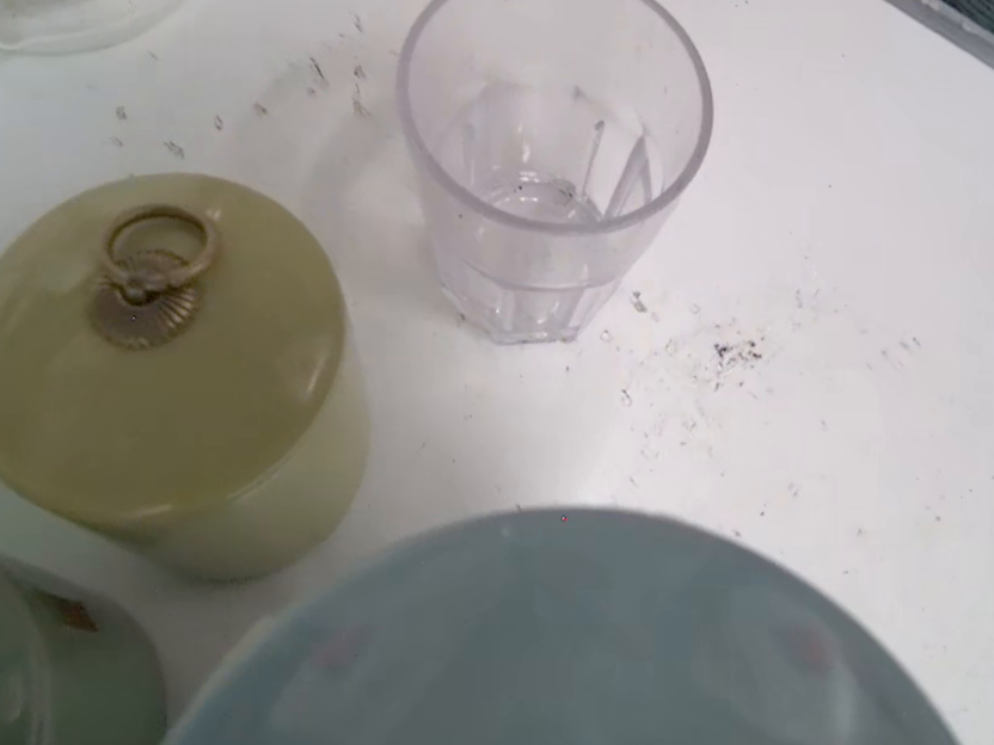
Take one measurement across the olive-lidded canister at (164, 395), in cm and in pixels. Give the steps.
Actual size ≈ 7.6 cm
Opposite edges: (102, 532), (258, 192)
Apparent size = √((258 - 102)² + (532 - 192)²) = 374 px
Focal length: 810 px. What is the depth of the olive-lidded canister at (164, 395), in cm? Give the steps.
Distance = focal length · actual size / apparent size = 810 · 7.6 / 374 = 16.5 cm
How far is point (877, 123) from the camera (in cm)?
33.8
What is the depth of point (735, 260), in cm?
30.4
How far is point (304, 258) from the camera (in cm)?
18.6
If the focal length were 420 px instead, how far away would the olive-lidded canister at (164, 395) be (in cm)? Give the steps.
Distance = focal length · actual size / apparent size = 420 · 7.6 / 374 = 8.5 cm
